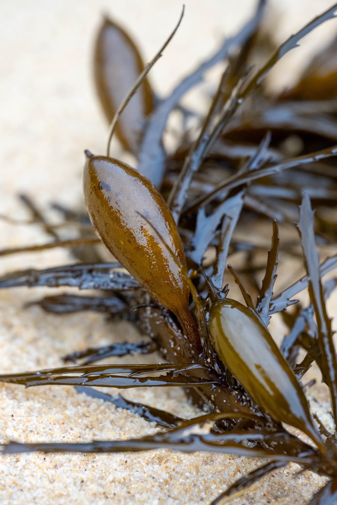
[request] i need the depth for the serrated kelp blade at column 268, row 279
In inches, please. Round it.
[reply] 4 inches or so.
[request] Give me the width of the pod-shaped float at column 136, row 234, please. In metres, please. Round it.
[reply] I'd put it at 0.01 metres.
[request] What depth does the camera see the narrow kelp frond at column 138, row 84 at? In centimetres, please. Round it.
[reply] 10 centimetres.
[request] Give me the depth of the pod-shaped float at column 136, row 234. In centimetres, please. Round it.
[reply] Close to 9 centimetres.
